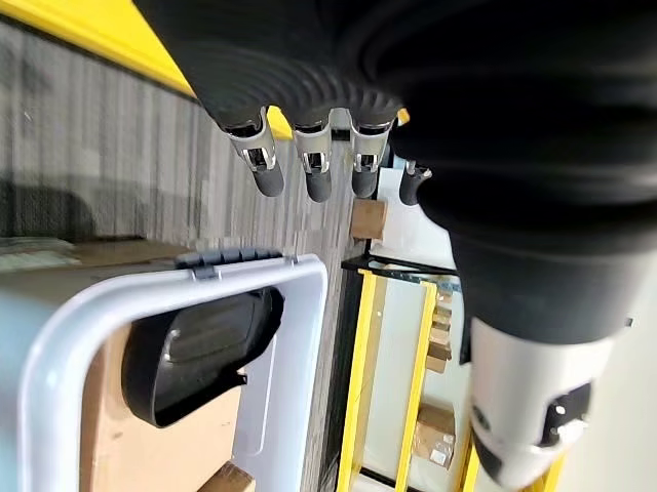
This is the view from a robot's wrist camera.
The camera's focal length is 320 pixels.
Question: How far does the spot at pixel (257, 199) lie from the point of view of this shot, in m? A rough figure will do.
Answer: 0.87 metres

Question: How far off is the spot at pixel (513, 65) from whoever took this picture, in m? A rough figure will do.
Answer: 0.04 metres

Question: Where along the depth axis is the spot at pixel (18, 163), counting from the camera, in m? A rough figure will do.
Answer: 0.43 metres

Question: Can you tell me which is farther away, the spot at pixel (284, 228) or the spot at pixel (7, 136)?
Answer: the spot at pixel (284, 228)

